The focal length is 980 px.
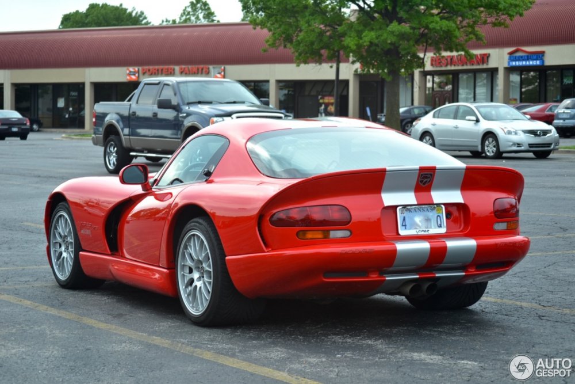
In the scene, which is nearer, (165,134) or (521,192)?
(521,192)

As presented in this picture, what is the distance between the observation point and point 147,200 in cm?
653

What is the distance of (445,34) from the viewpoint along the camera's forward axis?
36250 millimetres

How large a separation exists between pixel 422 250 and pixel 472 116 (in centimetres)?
2099

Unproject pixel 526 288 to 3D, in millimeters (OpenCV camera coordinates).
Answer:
(1761, 706, 7199)

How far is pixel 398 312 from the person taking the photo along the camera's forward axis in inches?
250

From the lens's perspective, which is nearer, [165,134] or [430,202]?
[430,202]

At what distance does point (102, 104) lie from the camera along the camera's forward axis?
2208 centimetres

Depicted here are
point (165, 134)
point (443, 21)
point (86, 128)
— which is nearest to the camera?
point (165, 134)

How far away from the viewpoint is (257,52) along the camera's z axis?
60.8 m

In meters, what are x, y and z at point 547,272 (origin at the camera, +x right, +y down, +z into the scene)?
(2.10, 0.64, 7.90)

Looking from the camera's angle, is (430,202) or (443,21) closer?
(430,202)

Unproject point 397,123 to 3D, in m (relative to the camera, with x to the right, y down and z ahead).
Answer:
(4.28, -2.66, 38.06)

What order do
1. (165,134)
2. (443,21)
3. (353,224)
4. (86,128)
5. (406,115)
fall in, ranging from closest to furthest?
1. (353,224)
2. (165,134)
3. (443,21)
4. (406,115)
5. (86,128)

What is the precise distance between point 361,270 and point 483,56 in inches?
1903

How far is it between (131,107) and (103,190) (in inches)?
563

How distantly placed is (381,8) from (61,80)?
121 feet

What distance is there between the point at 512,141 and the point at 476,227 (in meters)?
19.4

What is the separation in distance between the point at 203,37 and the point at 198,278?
191 ft

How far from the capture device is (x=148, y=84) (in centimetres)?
2098

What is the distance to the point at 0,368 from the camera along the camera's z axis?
16.0ft

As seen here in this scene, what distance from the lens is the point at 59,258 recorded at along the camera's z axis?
24.4ft

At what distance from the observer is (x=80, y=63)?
6681 cm
